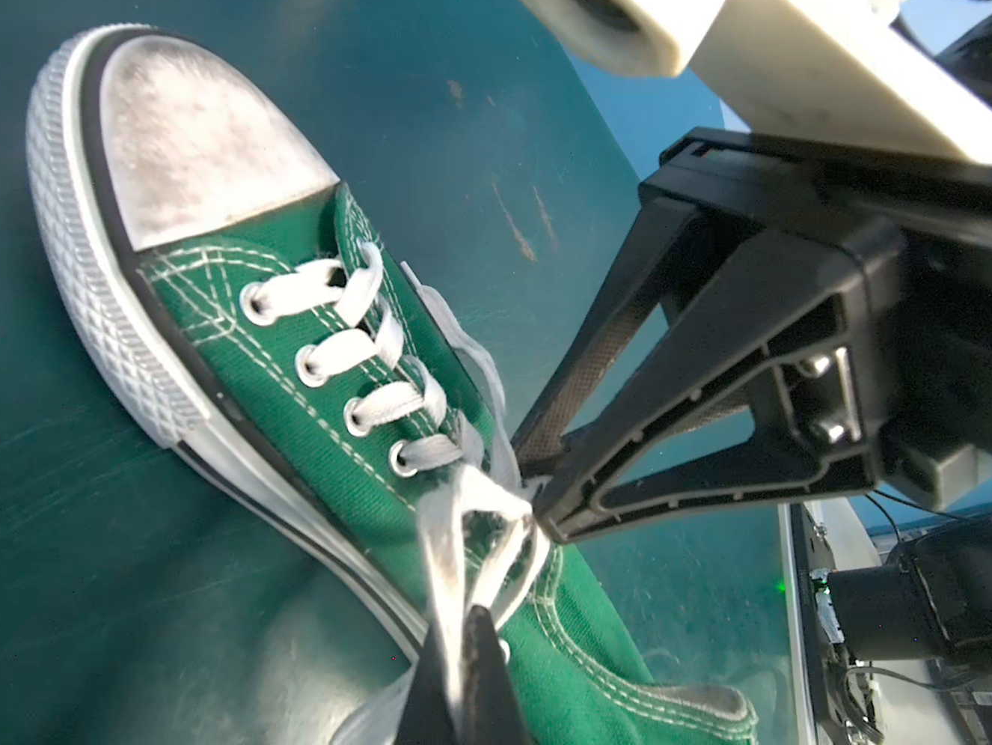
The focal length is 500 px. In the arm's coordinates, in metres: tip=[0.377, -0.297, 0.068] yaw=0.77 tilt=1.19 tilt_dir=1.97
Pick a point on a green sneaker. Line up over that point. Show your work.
Green sneaker: pixel (270, 347)
Where the gripper would land: (303, 643)
Gap right in the image ≈ -0.038 m
Gap up in the image ≈ 0.050 m
Image right, in the arm's axes = (cos(yaw), sin(yaw)) = (cos(0.77), sin(0.77)) = (0.718, 0.696)
Image up, in the arm's axes = (-sin(yaw), cos(yaw)) = (-0.696, 0.718)
Move = gap right · image right + gap up · image up = -0.038 · (0.718, 0.696) + 0.050 · (-0.696, 0.718) = (-0.062, 0.009) m
New position = tip + move = (0.377, -0.297) + (-0.062, 0.009) = (0.315, -0.288) m
Length of the move = √((-0.062)² + 0.009²) = 0.063 m
Lined up to begin with (within 0.02 m)? 0.063 ≥ 0.02, so no
